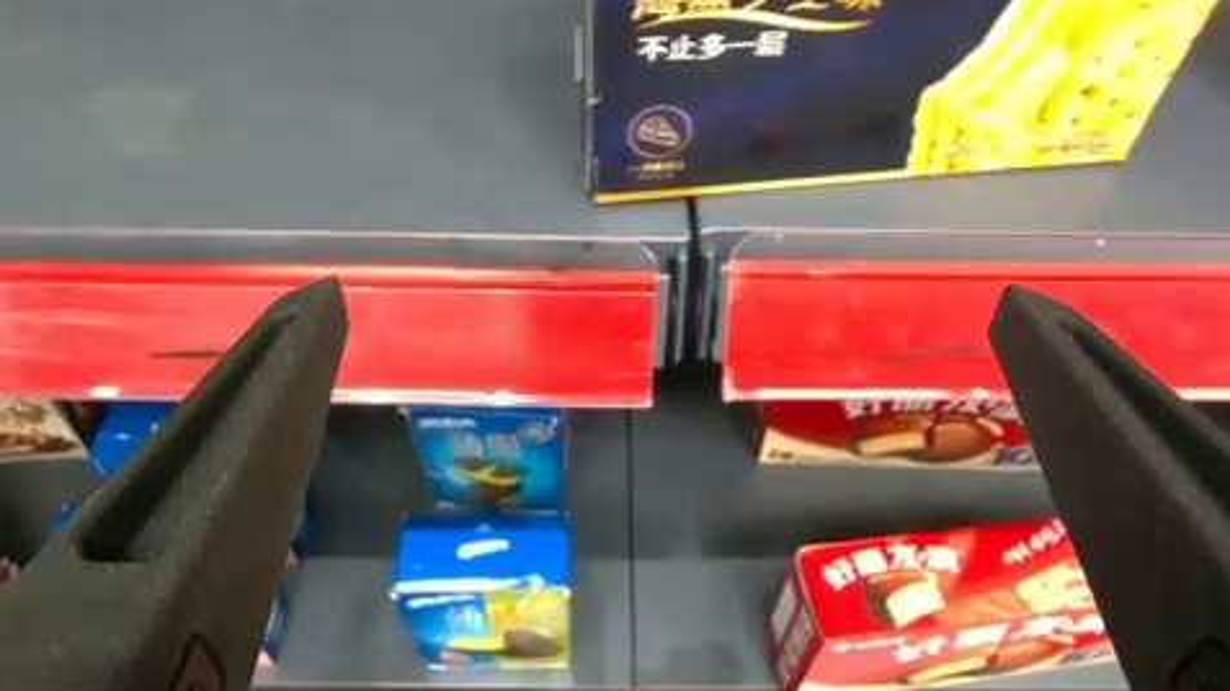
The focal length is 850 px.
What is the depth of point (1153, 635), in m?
0.087
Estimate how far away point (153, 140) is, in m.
0.250
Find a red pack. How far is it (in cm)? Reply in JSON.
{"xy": [914, 609], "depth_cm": 46.3}
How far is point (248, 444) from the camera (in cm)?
8.9
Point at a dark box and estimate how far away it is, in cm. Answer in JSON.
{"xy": [862, 24], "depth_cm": 19.9}
